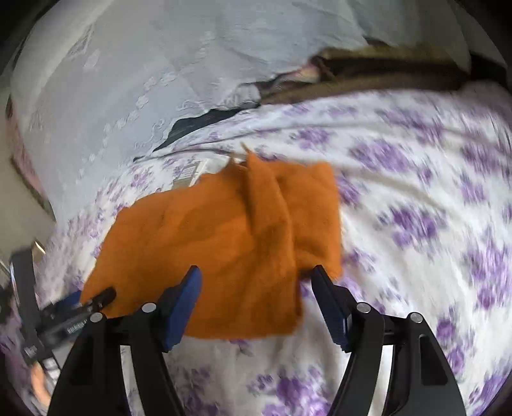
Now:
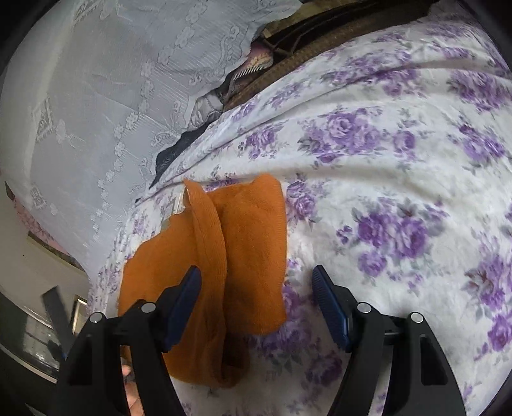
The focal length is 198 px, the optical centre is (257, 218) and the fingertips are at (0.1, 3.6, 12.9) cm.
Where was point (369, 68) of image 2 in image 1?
[410, 117]
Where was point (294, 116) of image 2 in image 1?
[346, 130]
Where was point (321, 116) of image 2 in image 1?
[370, 137]
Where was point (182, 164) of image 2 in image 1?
[217, 134]
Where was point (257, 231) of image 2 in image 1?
[321, 202]
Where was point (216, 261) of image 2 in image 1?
[279, 217]
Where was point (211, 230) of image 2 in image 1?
[273, 192]
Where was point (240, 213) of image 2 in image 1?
[303, 186]
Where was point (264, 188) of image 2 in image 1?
[326, 173]
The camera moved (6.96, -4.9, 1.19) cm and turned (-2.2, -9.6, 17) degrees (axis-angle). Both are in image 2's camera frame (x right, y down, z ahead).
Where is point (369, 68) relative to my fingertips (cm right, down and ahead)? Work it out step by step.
In image 1: (410, 117)
Lens distortion: too large to triangulate
Depth ~ 11.8 cm
Right of the camera ~ 10.2 cm
Down from the camera ~ -13.8 cm
Offset = (right, down, depth) - fingertips = (10.2, -13.8, 11.8) - (0.1, 3.6, 12.9) = (10.1, -17.4, -1.1) cm
Between the fingers? no
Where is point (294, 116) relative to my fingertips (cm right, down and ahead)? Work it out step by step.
In image 1: (346, 130)
Lens distortion: too large to triangulate
Depth ~ 17.5 cm
Right of the camera ~ 3.6 cm
Down from the camera ~ -10.2 cm
Offset = (right, down, depth) - fingertips = (3.6, -10.2, 17.5) - (0.1, 3.6, 12.9) = (3.5, -13.8, 4.6) cm
Between the fingers? no
